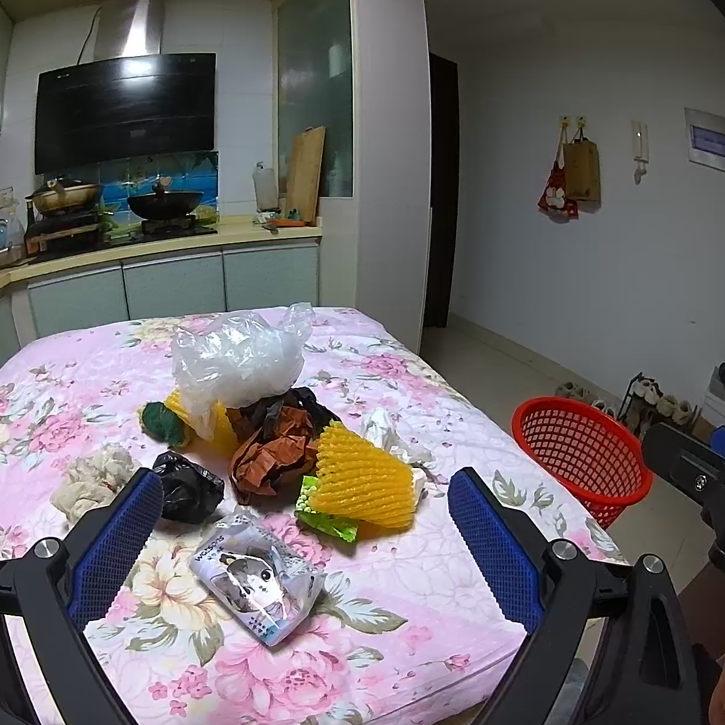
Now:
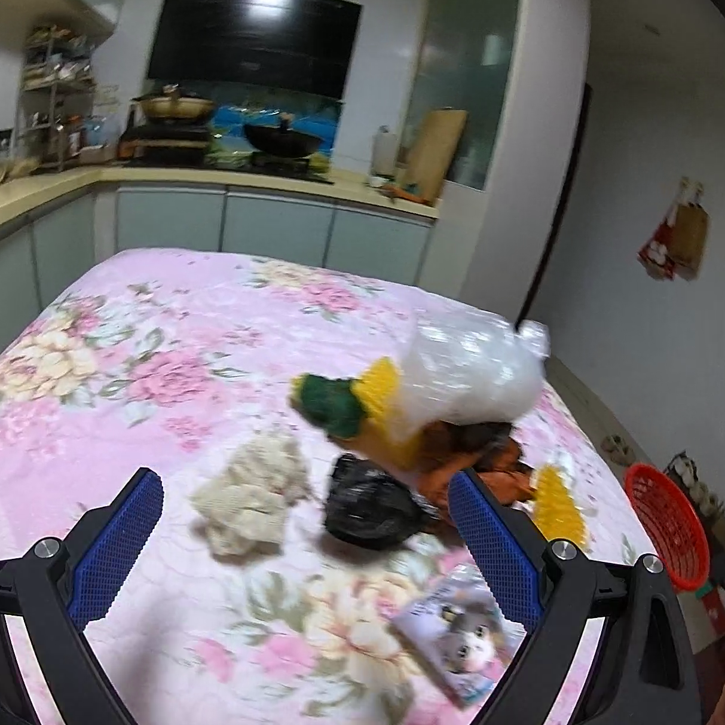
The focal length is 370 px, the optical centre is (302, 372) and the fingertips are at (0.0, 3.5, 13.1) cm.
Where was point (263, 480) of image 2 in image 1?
[91, 478]
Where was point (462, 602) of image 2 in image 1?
[237, 548]
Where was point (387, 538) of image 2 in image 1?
[186, 508]
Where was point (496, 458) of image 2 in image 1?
[276, 426]
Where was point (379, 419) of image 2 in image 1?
[187, 421]
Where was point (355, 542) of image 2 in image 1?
[173, 517]
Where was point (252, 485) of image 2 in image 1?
[83, 481]
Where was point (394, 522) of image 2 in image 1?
[182, 491]
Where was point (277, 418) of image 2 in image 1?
[130, 442]
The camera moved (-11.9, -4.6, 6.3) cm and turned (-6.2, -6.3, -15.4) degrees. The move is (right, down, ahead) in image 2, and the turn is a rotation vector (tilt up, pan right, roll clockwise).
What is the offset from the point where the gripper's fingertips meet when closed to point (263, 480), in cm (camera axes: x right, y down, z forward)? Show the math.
Match in image 1: (91, 478)
Lens distortion: too large to triangulate
Depth by eye: about 19.0 cm
Right of the camera: about -2.1 cm
Down from the camera: about 5.8 cm
Offset = (right, down, depth) - fingertips = (-2.1, 5.8, 19.0) - (0.0, 3.5, 13.1) = (-2.1, 2.3, 5.9) cm
Between the fingers? no
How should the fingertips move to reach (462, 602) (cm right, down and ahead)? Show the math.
Match in image 1: (237, 548)
Lens distortion: too large to triangulate
Depth by eye: about 14.7 cm
Right of the camera: about 8.1 cm
Down from the camera: about 11.6 cm
Offset = (right, down, depth) - fingertips = (8.1, 11.6, 14.7) - (0.0, 3.5, 13.1) = (8.1, 8.1, 1.6) cm
Between the fingers? no
